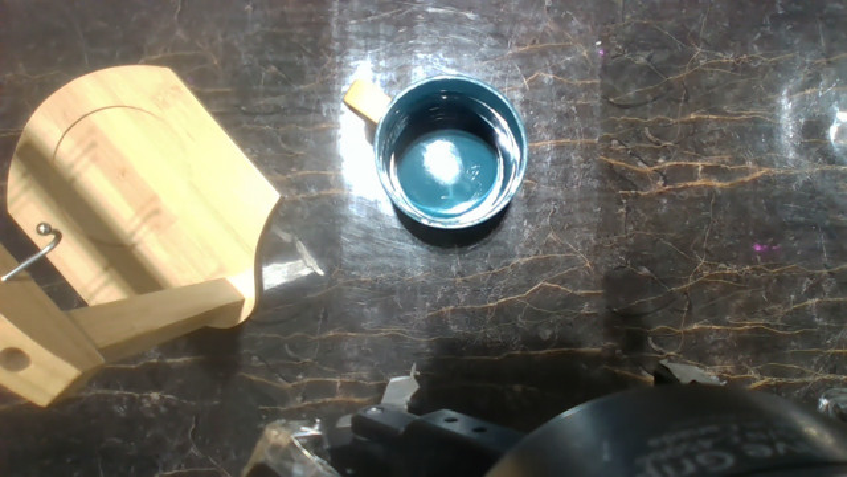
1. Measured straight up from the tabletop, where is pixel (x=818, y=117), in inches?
About 0.0in
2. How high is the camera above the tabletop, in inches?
About 16.7in
